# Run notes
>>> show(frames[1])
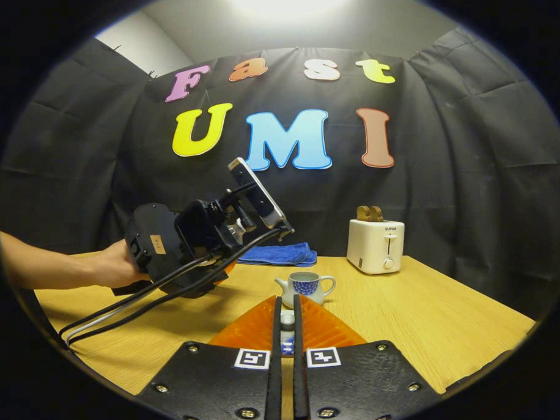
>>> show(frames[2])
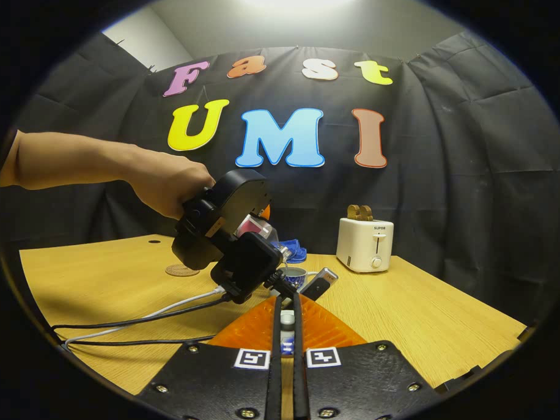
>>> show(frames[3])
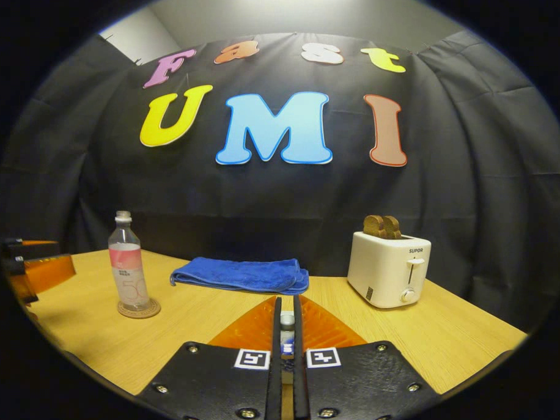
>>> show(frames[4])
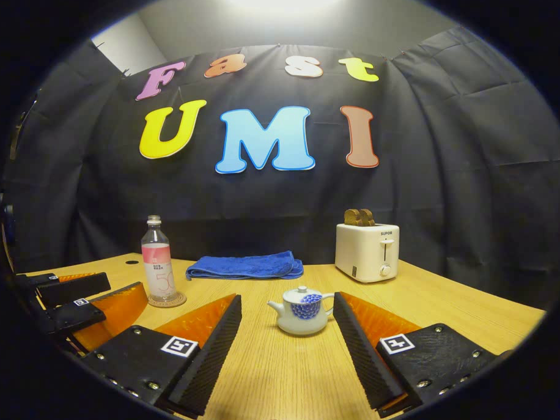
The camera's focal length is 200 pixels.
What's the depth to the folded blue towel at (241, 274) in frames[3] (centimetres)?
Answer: 48.1 cm
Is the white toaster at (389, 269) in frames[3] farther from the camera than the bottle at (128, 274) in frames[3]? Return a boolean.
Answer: true
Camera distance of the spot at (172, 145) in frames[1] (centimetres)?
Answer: 79.0 cm
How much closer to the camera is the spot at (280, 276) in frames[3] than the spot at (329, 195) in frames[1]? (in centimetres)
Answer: 23.9 cm
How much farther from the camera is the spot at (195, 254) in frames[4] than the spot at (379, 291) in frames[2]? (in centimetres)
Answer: 33.3 cm
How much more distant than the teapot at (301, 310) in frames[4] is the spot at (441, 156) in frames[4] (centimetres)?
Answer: 35.1 cm
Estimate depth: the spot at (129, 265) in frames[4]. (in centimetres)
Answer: 53.7 cm
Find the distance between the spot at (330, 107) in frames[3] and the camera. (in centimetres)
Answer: 55.6 cm
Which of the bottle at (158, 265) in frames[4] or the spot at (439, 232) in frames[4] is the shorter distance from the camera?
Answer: the bottle at (158, 265) in frames[4]
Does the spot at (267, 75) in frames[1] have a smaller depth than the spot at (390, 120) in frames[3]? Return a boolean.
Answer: false
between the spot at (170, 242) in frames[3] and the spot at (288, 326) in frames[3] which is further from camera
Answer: the spot at (170, 242) in frames[3]
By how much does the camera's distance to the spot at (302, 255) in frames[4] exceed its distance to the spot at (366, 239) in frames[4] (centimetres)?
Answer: 24.5 cm
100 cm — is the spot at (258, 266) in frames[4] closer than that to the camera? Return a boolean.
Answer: true
